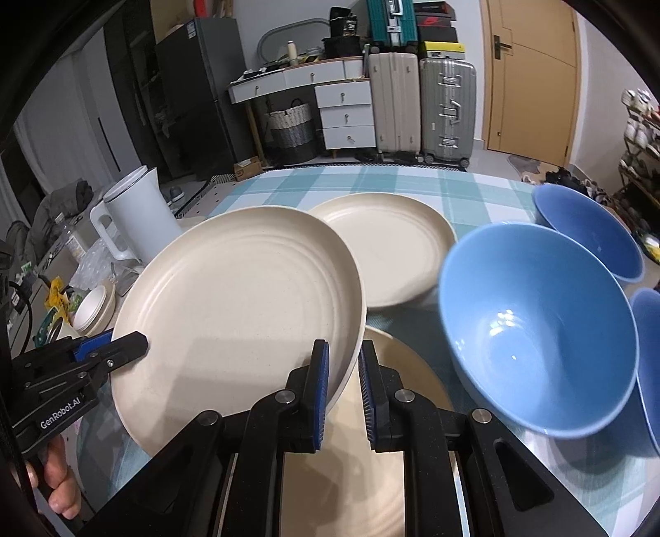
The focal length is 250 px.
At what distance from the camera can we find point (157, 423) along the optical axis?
0.131 m

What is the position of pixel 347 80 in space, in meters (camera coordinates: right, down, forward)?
(0.041, -1.261, 1.190)

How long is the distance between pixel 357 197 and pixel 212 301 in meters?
0.231

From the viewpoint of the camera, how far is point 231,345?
173 millimetres

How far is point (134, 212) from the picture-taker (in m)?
0.406

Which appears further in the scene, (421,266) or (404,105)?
(404,105)

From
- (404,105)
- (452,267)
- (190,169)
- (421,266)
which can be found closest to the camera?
(452,267)

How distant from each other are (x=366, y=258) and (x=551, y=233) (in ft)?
0.630

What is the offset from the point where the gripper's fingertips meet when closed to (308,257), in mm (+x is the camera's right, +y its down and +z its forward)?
(-26, -57, 62)

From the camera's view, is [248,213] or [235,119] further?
[235,119]

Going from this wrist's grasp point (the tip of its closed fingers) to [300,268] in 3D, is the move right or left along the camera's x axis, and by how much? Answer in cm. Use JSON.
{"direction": "left", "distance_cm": 3.1}

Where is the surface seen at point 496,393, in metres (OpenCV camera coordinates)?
(0.119, 0.083, 0.153)

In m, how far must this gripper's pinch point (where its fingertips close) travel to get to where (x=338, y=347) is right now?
0.019

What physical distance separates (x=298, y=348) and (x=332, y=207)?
0.738 ft

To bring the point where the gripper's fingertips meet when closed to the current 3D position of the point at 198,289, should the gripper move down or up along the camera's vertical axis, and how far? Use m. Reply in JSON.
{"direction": "up", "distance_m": 0.032}

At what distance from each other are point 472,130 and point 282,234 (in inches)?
64.81

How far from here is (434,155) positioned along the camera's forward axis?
1424 mm

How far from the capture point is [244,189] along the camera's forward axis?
18.57 inches

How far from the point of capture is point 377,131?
1420 millimetres

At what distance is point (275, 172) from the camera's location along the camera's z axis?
1.647 feet

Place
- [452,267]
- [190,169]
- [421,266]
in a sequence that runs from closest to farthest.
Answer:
[452,267], [421,266], [190,169]

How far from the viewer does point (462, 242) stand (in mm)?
156

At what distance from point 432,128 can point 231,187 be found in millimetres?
1434

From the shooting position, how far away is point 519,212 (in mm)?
307

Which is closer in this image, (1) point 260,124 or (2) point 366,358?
(2) point 366,358

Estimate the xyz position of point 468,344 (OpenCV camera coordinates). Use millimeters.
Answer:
(103, 49, 182)

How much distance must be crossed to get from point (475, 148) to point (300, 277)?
221.6 cm
